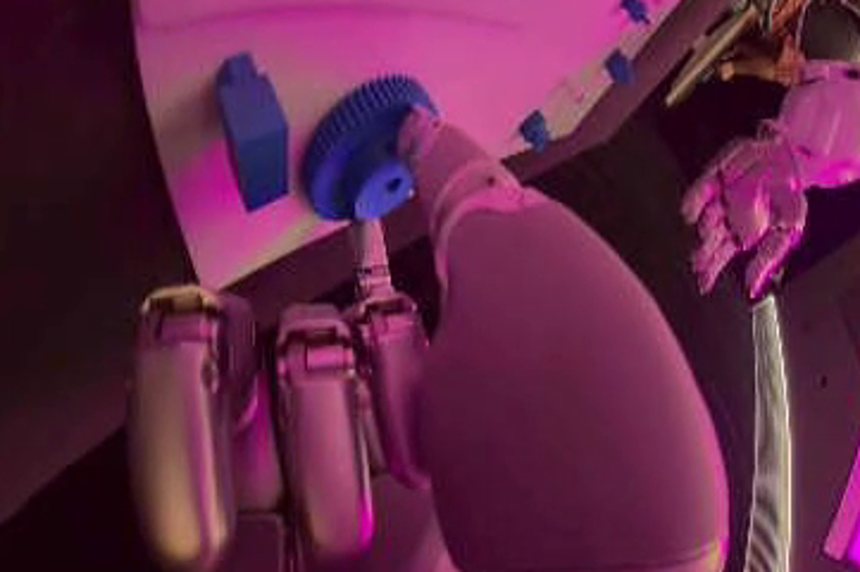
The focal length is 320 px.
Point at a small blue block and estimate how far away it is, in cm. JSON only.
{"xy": [253, 129], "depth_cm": 5.7}
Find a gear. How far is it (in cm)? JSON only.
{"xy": [363, 146], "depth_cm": 11.0}
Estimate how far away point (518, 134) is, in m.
0.26
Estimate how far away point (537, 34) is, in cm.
15.0
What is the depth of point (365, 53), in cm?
9.2
